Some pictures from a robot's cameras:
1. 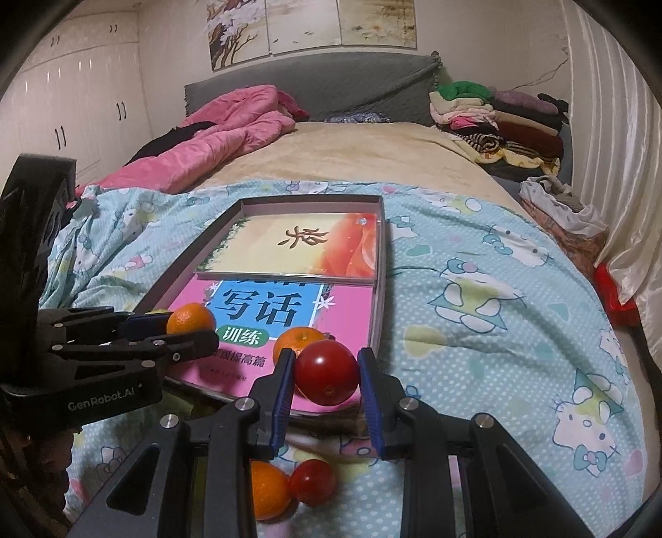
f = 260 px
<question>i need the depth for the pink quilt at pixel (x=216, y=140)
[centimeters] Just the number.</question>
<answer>69.7</answer>
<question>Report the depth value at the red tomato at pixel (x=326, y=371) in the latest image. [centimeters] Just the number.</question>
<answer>10.4</answer>
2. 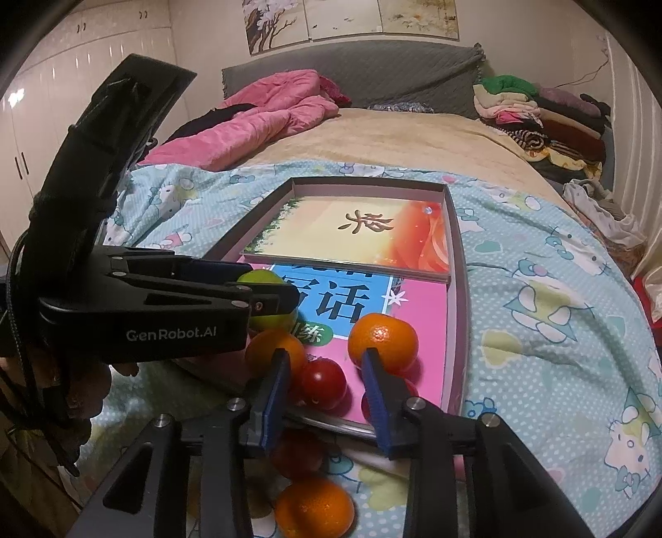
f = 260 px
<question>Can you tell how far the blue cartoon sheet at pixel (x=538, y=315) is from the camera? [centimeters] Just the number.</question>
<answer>15.3</answer>
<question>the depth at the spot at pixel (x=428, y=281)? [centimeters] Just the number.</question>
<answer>20.4</answer>
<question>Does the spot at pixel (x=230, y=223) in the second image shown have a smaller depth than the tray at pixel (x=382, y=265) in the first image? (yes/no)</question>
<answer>no</answer>
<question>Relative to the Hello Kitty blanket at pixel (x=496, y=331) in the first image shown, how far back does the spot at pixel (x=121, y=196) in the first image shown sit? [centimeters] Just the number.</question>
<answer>21.1</answer>
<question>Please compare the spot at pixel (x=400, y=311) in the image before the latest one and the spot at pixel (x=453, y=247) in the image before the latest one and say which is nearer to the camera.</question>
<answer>spot at pixel (x=400, y=311) in the image before the latest one</answer>
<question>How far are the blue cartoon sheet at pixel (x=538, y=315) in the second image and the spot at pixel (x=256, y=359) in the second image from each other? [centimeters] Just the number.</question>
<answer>21.4</answer>
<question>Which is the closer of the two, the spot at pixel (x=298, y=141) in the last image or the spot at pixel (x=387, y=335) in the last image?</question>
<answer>spot at pixel (x=387, y=335) in the last image</answer>
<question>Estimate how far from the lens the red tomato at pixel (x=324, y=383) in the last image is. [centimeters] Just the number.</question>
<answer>12.5</answer>
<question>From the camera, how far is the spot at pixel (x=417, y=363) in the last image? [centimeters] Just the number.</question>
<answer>15.2</answer>
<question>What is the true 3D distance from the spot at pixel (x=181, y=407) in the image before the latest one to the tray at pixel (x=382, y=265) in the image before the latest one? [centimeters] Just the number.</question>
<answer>20.2</answer>
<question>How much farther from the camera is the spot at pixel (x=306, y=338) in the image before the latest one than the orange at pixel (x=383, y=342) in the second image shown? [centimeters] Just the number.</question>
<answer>2.7</answer>
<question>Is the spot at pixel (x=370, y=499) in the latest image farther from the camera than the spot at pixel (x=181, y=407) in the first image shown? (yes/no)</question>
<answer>no</answer>
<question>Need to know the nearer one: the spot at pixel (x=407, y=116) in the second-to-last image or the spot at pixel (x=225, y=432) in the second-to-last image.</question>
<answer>spot at pixel (x=225, y=432) in the second-to-last image</answer>
